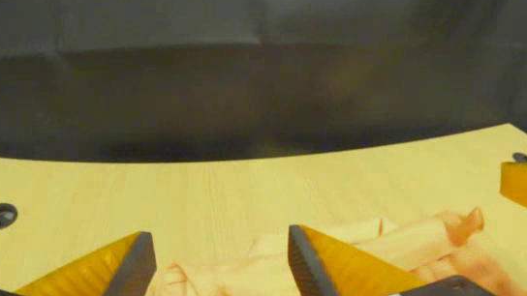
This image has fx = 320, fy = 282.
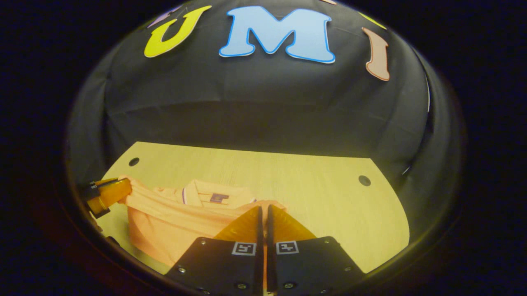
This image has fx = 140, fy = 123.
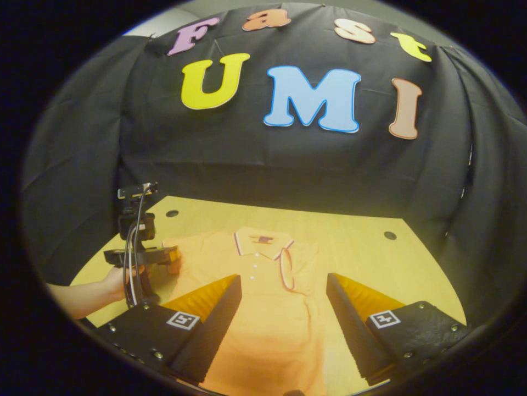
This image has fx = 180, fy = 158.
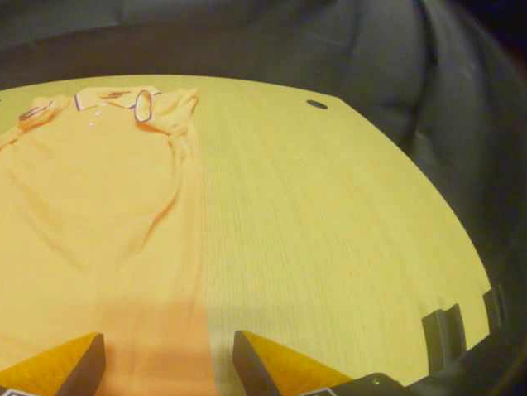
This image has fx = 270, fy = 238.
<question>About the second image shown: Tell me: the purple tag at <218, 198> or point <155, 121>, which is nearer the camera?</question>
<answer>purple tag at <218, 198></answer>
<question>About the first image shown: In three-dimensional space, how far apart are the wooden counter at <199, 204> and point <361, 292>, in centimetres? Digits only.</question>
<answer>30.9</answer>
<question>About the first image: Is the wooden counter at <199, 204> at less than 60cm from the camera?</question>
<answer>Yes.</answer>
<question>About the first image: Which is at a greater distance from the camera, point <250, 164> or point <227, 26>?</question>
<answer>point <250, 164></answer>
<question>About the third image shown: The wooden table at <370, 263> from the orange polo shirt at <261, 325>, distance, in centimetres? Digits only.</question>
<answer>34.0</answer>
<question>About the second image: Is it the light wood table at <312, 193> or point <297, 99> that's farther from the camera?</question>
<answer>point <297, 99></answer>
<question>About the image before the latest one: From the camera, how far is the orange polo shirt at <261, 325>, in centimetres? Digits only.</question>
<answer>25.4</answer>
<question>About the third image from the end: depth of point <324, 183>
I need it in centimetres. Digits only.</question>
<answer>32.7</answer>
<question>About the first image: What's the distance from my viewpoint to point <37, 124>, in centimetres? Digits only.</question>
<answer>42.6</answer>
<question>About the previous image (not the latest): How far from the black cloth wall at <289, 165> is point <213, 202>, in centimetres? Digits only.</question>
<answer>35.4</answer>
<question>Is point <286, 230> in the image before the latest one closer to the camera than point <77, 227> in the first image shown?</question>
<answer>No.</answer>
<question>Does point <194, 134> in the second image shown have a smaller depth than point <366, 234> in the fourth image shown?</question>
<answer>No.</answer>
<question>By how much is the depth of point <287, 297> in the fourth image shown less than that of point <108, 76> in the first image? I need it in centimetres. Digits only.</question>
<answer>21.3</answer>
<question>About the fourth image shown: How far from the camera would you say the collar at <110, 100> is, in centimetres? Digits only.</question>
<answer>39.8</answer>
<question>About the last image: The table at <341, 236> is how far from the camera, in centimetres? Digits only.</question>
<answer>26.5</answer>
